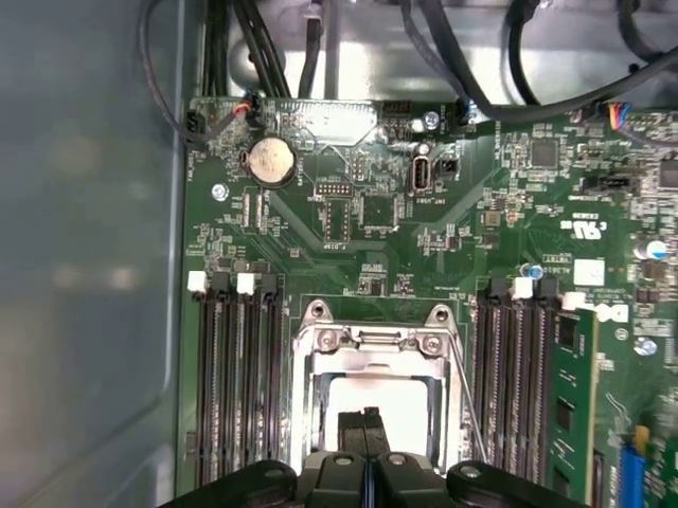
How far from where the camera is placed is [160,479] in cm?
18.6

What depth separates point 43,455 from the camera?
0.110 meters

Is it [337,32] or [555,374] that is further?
[337,32]

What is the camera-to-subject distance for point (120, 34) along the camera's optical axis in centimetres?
13.9

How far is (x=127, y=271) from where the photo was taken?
0.150 meters

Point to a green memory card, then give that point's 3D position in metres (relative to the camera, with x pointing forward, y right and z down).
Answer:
(572,392), at (0.167, 0.095, 0.054)

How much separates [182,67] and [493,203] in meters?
0.153

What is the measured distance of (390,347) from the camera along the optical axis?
0.603 ft

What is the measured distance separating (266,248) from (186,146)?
0.196 ft

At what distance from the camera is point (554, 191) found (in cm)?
18.9

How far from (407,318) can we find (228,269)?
0.276 feet

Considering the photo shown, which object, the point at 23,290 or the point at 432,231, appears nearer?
the point at 23,290

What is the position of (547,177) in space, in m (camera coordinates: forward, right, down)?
(0.189, 0.095, -0.037)

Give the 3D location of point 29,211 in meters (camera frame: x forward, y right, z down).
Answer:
(0.101, -0.075, -0.012)

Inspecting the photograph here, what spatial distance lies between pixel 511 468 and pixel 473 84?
164 millimetres

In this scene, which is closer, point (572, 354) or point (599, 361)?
point (572, 354)

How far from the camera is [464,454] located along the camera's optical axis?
0.188m

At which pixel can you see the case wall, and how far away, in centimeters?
(85, 265), 12.5 centimeters

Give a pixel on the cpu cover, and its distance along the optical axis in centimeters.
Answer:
[374,342], 18.4 centimeters

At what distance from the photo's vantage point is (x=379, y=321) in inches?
7.50
